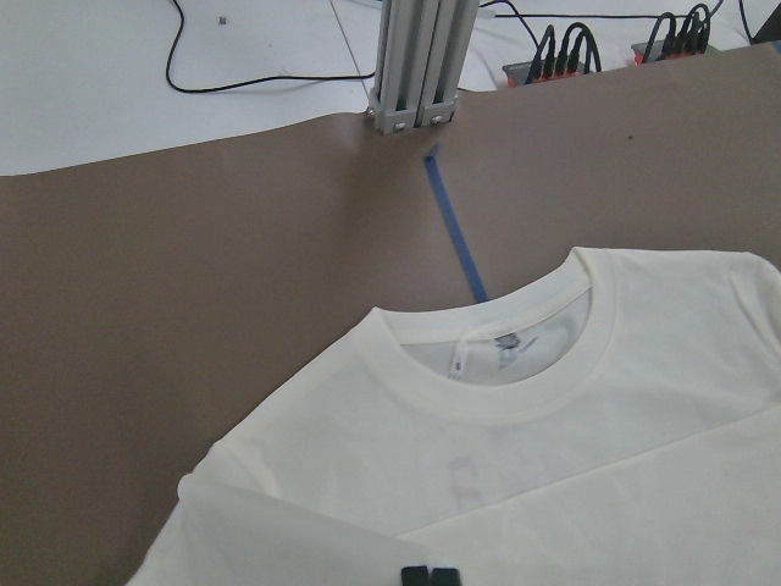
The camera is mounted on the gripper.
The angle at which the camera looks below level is 63°.
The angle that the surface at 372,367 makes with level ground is 1°.
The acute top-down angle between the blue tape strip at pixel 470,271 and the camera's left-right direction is 77°.
